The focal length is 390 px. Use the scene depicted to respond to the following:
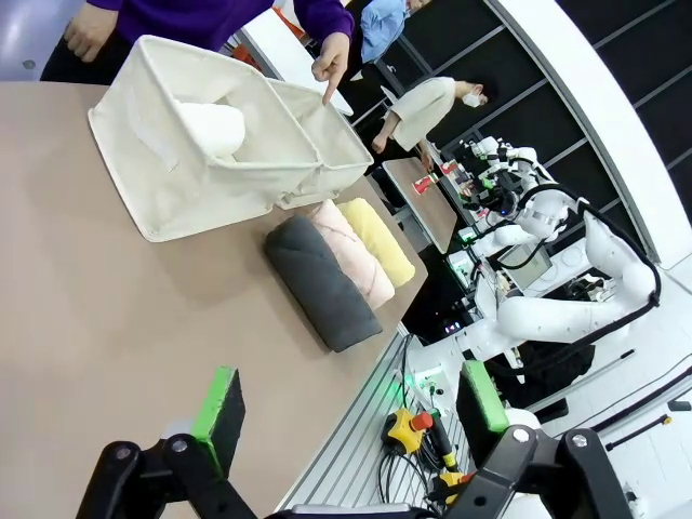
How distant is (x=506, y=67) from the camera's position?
149.85 inches

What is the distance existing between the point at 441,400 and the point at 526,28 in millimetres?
4278

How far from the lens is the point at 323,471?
2.057 feet

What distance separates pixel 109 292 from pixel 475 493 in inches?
14.85

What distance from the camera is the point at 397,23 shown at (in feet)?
10.079

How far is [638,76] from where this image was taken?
303.9 cm

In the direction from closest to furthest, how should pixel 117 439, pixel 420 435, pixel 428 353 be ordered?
pixel 117 439, pixel 420 435, pixel 428 353

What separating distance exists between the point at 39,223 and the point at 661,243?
485.6 cm

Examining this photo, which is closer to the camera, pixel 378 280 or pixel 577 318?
pixel 378 280

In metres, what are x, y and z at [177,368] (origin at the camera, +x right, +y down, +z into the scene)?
(-0.170, 0.104, 0.365)

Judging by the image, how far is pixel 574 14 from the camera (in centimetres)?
319.6

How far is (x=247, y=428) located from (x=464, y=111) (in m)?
4.497

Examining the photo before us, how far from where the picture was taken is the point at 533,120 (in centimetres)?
383.4

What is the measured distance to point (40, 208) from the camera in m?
0.311

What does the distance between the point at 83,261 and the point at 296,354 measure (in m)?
0.301

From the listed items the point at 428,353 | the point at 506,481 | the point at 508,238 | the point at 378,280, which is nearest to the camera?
the point at 506,481

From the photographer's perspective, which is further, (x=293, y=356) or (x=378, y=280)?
(x=378, y=280)

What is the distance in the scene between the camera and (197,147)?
0.357 m

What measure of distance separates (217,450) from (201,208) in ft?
1.246

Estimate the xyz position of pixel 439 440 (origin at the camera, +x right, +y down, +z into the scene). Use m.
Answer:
(0.244, 0.452, 0.927)

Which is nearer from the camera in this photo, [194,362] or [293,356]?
[194,362]

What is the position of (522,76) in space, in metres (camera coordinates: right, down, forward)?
(2.005, -2.139, 3.754)

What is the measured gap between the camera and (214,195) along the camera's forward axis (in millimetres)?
429
